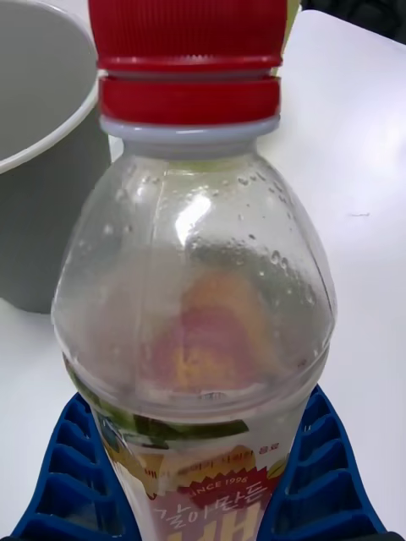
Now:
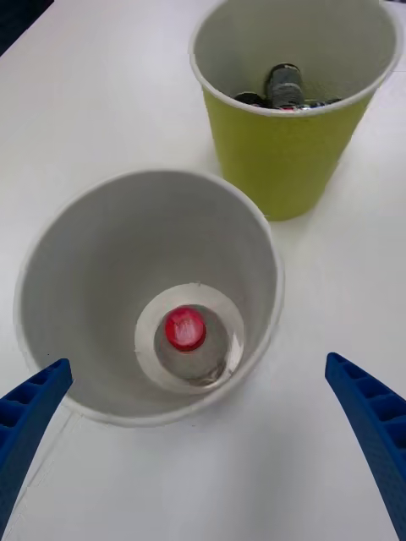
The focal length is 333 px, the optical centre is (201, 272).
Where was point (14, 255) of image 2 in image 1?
out of view
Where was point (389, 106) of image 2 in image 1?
[335, 101]
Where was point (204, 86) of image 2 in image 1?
out of view
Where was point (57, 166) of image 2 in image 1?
out of view
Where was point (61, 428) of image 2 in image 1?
out of view
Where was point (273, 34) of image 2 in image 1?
out of view
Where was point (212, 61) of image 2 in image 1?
out of view
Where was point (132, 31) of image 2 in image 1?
out of view
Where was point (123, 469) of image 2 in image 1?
out of view
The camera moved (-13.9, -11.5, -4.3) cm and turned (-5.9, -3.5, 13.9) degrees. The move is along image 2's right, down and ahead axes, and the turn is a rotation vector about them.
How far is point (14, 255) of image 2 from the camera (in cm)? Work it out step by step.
Match in image 1: out of view, so can't triangulate
Depth: about 52.9 cm
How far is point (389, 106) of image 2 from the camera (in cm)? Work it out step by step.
Match in image 1: (335, 101)
Lens distortion: small
With the camera's turn undone = (335, 101) rotated by (5.9, 3.5, -13.9) degrees = (315, 17)
Disparity in y = 17 - 106 = -89 px
Pixels from centre = 17 - 272 = -255 px
Depth = (focal length * move down - pixels from centre * move ahead) / disparity = (333 * (-11.5) - (-255) * (-4.3)) / (-89) = (-3829.5 - 1096.5) / (-89) = -4926 / (-89) = 55.3 cm
